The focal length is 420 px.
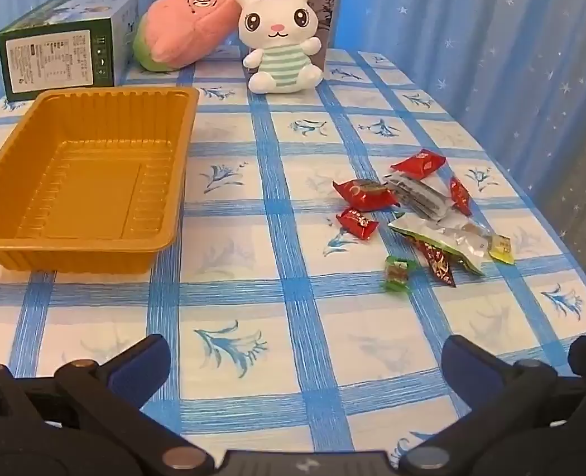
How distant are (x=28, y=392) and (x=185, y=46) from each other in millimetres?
651

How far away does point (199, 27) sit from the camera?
0.626 meters

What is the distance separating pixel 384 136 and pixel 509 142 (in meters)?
0.656

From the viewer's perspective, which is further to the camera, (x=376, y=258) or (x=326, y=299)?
(x=376, y=258)

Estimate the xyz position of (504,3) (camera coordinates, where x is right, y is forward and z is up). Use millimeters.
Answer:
(462, 728, 519)

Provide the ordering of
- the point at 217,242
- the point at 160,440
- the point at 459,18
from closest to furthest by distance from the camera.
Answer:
the point at 160,440 < the point at 217,242 < the point at 459,18

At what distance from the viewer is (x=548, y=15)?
76.1 centimetres

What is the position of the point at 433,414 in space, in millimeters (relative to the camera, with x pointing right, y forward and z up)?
(108, 291, -138)

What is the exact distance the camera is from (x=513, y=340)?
348 millimetres

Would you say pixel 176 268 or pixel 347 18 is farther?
pixel 347 18

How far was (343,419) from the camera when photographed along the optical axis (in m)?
0.285

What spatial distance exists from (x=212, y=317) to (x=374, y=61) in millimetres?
715

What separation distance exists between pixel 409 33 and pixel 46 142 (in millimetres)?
780

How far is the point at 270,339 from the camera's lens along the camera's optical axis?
0.329m

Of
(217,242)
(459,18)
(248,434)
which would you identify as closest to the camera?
(248,434)

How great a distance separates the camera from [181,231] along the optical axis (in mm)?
404

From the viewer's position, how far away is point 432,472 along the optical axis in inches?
2.18

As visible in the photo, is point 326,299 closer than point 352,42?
Yes

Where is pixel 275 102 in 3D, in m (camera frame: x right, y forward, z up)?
(-0.028, 0.620, 0.209)

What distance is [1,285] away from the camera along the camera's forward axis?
0.321 m

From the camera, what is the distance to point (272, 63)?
60.3 centimetres

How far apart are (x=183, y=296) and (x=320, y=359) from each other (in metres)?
0.128

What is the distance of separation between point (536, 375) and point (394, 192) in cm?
40.5
